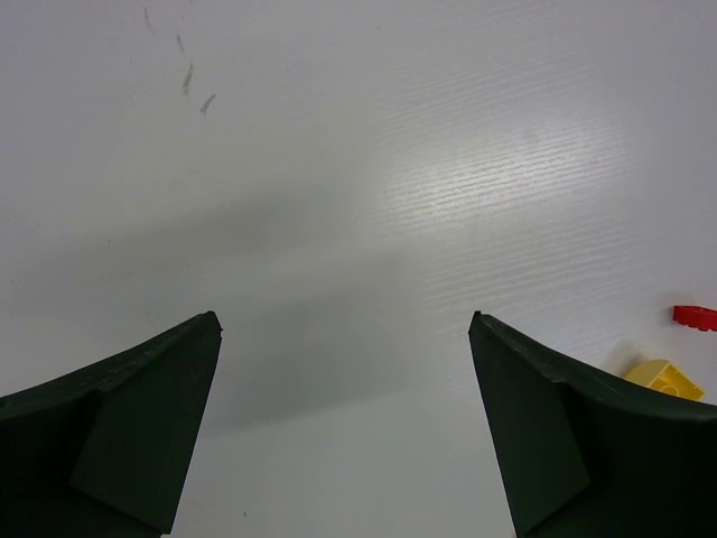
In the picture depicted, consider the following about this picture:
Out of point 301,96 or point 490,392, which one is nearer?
point 490,392

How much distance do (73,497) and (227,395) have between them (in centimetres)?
20.8

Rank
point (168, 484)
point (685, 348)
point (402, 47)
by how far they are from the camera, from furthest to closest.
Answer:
point (685, 348) > point (402, 47) > point (168, 484)

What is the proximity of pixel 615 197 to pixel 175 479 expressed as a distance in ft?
0.894

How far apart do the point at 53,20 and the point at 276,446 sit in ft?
0.935

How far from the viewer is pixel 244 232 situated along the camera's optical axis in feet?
0.868

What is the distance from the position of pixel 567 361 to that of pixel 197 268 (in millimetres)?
224

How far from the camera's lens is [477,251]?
10.57 inches

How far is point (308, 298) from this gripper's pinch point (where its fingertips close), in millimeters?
124

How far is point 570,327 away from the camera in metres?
0.275

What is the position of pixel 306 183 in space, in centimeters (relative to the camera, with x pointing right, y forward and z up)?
(-3.4, 26.2, 5.1)

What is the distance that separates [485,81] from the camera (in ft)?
0.842

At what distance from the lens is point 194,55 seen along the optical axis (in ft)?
0.827

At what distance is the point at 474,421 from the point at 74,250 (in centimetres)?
27.1

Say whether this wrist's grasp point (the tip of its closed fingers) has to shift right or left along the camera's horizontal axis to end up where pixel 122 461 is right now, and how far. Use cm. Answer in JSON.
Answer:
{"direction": "left", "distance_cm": 4.3}

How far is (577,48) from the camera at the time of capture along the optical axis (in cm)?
25.5

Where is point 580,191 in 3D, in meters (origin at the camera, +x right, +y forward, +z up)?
(0.133, 0.265, 0.048)

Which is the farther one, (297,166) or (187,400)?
(297,166)

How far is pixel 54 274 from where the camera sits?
0.871 ft

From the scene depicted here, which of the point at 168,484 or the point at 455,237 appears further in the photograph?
the point at 455,237

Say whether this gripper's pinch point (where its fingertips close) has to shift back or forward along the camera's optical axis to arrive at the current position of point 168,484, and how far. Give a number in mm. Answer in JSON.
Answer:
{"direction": "back", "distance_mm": 38}

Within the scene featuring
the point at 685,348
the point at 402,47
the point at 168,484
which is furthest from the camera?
the point at 685,348

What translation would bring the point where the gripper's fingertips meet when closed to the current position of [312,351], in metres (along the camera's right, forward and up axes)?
(-0.025, 0.125, -0.032)

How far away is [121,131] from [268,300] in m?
0.132

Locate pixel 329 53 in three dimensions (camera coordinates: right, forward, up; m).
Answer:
(-0.019, 0.253, 0.125)

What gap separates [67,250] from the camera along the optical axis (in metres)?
0.264

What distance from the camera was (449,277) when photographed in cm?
27.0
